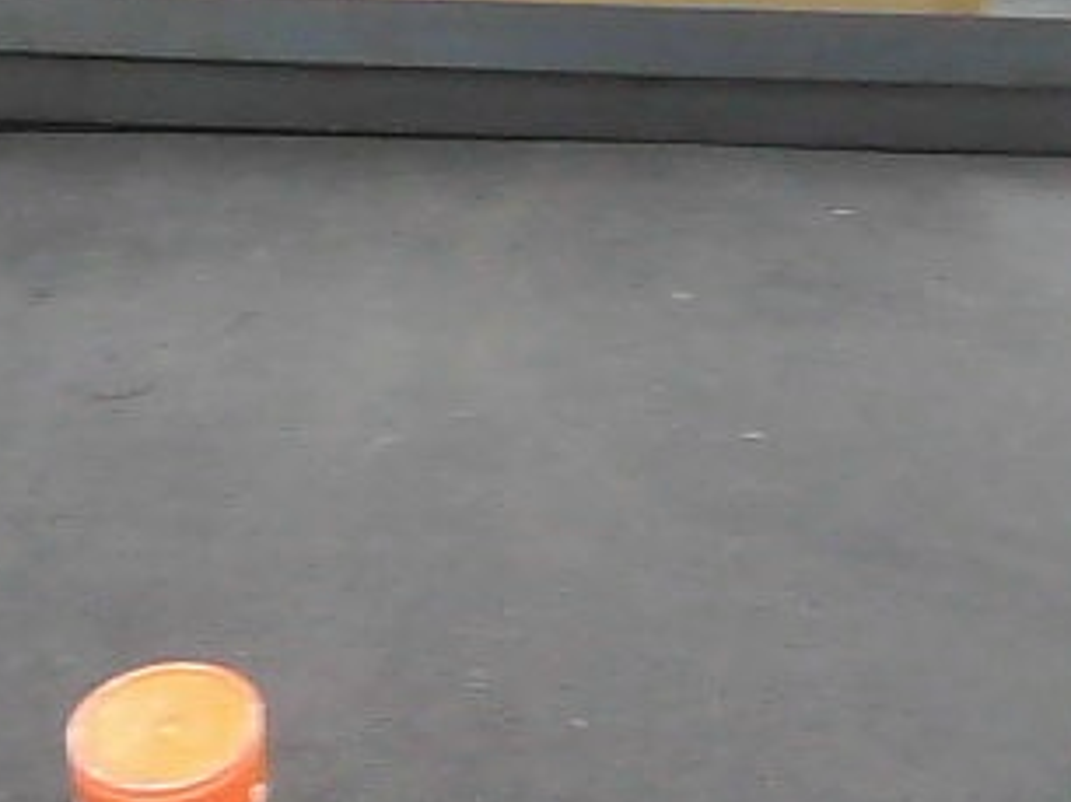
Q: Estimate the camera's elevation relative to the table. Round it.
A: roughly 15 inches
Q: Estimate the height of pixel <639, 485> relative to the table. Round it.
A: roughly 0 inches
